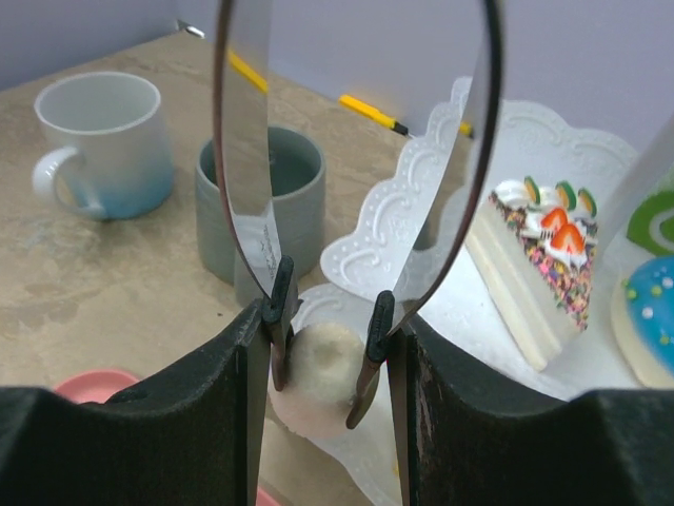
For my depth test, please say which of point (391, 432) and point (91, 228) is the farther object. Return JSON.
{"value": "point (91, 228)"}
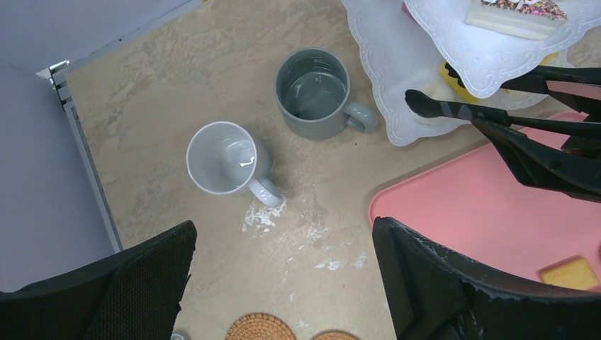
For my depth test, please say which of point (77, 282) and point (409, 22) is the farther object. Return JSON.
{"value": "point (409, 22)"}
